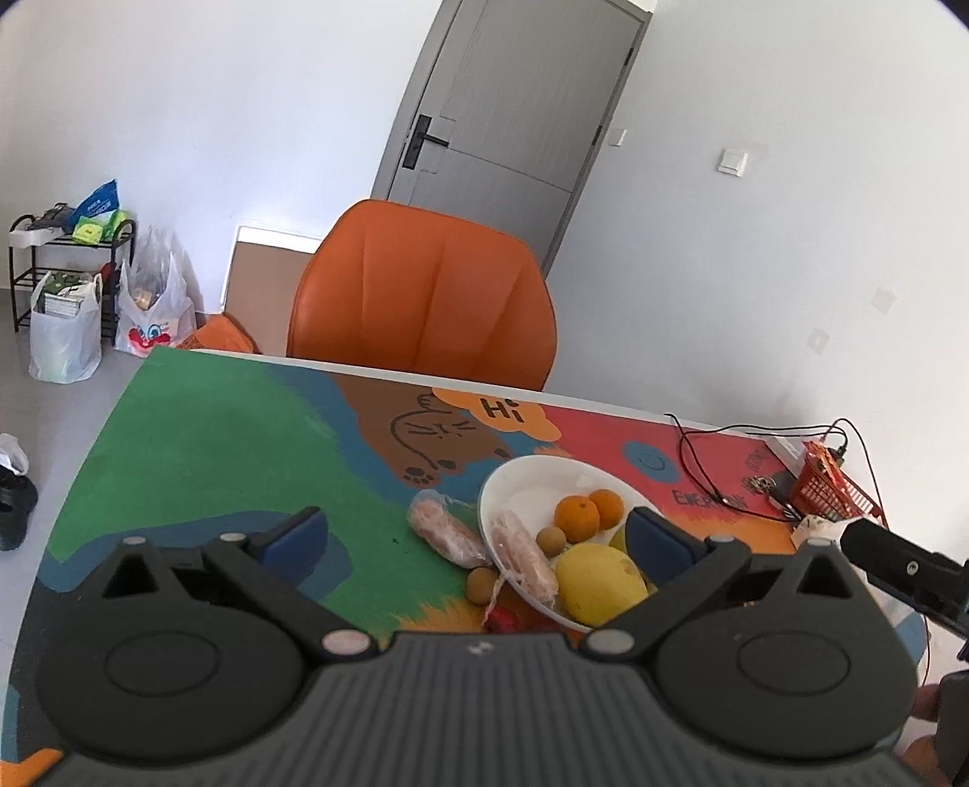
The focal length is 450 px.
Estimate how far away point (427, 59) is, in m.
1.361
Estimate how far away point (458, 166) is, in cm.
166.9
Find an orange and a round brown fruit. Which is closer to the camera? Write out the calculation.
Orange: at (576, 514), depth ≈ 37.3 cm
Round brown fruit: at (479, 586), depth ≈ 29.8 cm
Depths: 29.8 < 37.3
Answer: round brown fruit
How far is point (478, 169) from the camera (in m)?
1.698
